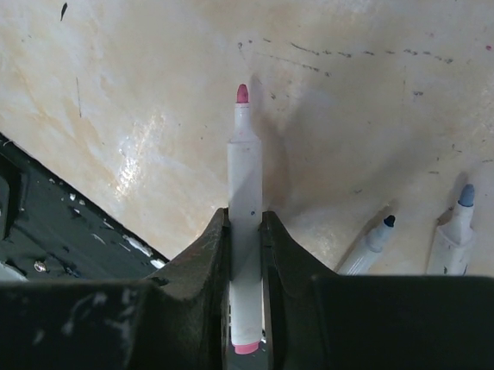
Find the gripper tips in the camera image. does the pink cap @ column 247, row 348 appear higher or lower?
The pink cap @ column 247, row 348 is lower in the camera image.

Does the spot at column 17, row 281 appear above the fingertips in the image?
No.

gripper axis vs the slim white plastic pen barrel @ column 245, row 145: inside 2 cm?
No.

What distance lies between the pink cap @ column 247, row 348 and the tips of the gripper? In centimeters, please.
Looks like 5.6 cm.

